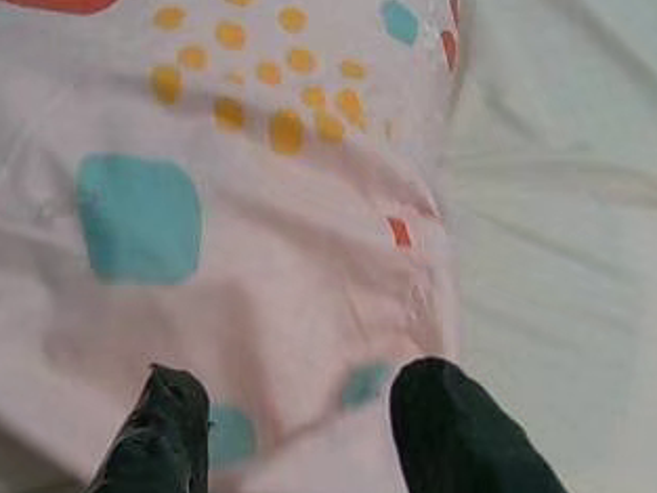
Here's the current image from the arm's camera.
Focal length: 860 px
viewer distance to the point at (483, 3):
690 mm.
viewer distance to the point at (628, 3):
715 mm.
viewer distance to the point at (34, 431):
320 mm.
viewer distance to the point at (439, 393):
94 mm.
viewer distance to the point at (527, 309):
506 mm.
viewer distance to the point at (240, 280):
329 mm.
